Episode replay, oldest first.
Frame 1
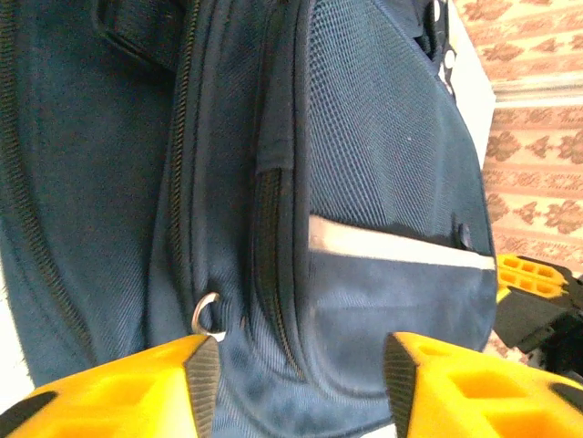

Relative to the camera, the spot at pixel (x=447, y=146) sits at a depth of 23 centimetres.
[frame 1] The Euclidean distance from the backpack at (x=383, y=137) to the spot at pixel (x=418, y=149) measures 4 centimetres.
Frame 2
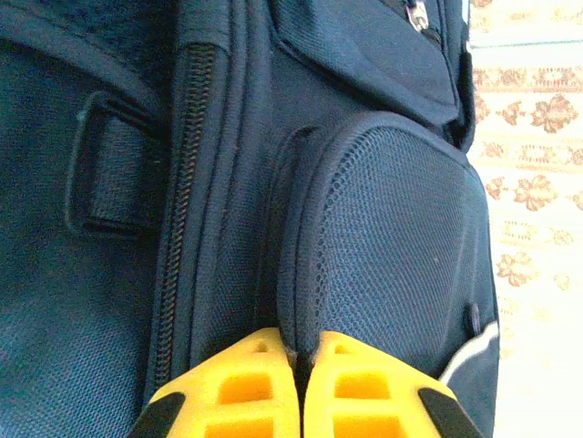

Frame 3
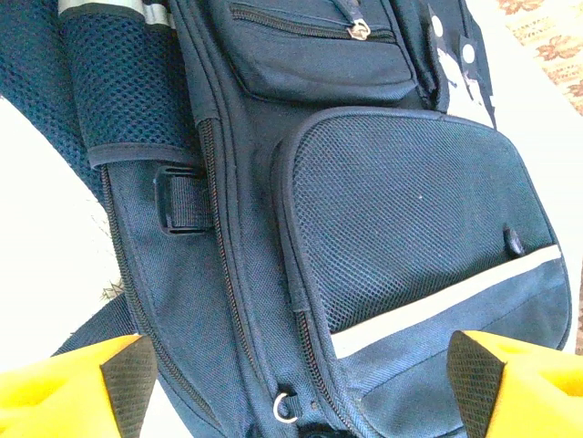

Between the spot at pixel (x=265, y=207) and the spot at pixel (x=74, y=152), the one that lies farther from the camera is the spot at pixel (x=74, y=152).
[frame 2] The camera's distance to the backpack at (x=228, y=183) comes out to 9 centimetres.
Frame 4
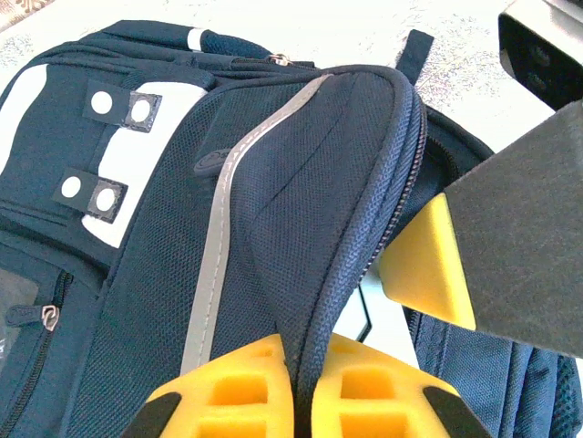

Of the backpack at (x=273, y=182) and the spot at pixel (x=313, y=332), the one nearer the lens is the spot at pixel (x=313, y=332).
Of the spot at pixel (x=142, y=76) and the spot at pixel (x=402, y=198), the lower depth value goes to the spot at pixel (x=402, y=198).
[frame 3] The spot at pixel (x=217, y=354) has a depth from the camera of 16 centimetres.
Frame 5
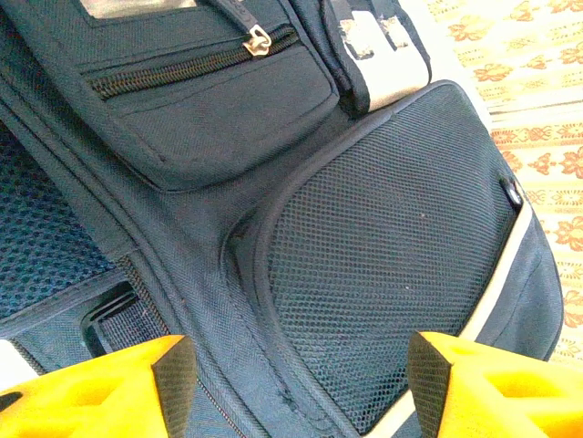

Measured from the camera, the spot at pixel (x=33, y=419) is 6 centimetres away.
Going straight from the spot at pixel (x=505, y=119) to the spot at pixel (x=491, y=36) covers 26 centimetres.
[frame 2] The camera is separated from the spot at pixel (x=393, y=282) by 12 centimetres.
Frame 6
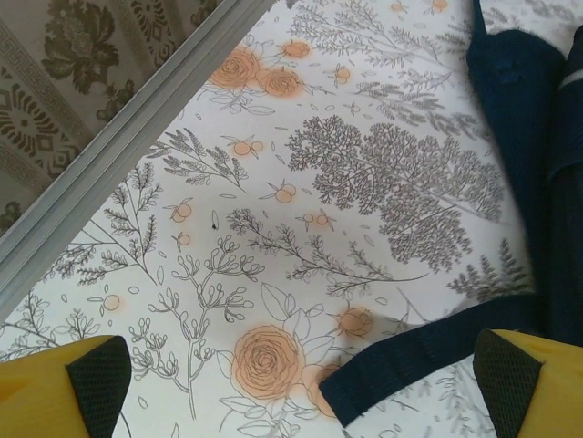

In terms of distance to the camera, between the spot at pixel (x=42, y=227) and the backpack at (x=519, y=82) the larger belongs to the backpack at (x=519, y=82).
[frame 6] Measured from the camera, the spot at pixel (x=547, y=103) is 25 centimetres away.
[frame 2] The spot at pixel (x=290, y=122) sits 11 centimetres from the camera.
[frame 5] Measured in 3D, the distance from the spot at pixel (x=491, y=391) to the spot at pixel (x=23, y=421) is 8 centimetres.
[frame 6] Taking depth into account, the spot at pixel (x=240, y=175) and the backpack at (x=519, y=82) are 22 centimetres apart.
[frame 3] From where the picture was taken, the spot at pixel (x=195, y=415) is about 17 centimetres away.
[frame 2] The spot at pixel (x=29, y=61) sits 8 centimetres from the camera.
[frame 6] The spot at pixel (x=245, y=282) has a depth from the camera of 22 centimetres.
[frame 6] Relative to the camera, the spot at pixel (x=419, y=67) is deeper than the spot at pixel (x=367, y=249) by 7 centimetres.
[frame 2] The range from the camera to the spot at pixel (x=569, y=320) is 59 centimetres.
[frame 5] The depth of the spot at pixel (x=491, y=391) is 6 centimetres.
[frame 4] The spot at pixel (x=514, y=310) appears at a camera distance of 8 centimetres.
